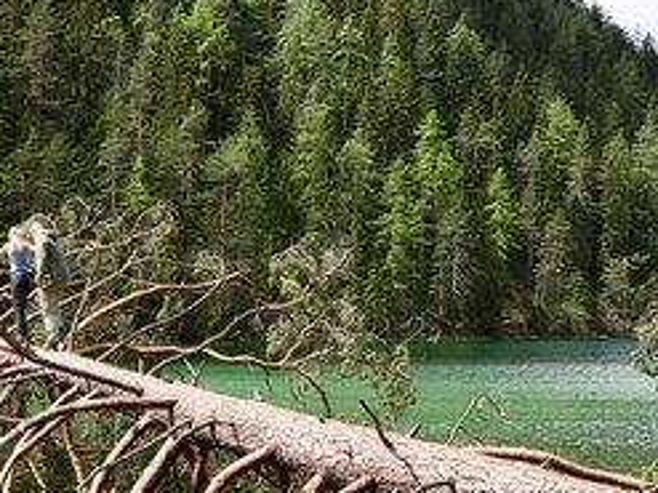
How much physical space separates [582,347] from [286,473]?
68.8m

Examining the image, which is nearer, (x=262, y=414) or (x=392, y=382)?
(x=262, y=414)

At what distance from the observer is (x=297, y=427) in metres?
8.17

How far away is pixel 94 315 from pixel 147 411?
294cm

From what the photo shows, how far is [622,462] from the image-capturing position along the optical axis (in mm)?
19205

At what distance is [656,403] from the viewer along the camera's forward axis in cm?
3211

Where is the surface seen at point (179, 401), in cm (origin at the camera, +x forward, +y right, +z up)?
(902, -111, -116)

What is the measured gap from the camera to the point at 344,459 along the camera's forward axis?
7.68 metres

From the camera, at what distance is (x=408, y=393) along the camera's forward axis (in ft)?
46.7

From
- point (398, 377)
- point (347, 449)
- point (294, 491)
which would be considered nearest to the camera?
point (347, 449)

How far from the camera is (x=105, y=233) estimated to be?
1658cm

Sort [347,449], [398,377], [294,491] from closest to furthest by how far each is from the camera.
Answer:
[347,449]
[294,491]
[398,377]

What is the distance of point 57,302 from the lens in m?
11.6

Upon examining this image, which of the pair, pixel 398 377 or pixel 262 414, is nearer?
pixel 262 414

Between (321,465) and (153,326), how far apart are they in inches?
205

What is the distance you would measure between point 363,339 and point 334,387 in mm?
16774

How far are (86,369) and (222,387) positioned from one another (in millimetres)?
22667

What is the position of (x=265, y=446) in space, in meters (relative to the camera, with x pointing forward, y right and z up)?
(8.21, -0.44, -1.36)

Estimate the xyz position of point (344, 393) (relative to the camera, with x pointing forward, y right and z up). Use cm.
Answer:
(2894, 39, -352)

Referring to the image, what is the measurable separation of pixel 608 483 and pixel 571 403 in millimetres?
24651

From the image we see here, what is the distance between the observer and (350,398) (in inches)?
1086

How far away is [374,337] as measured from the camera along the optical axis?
13.8m

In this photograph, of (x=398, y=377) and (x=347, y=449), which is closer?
(x=347, y=449)
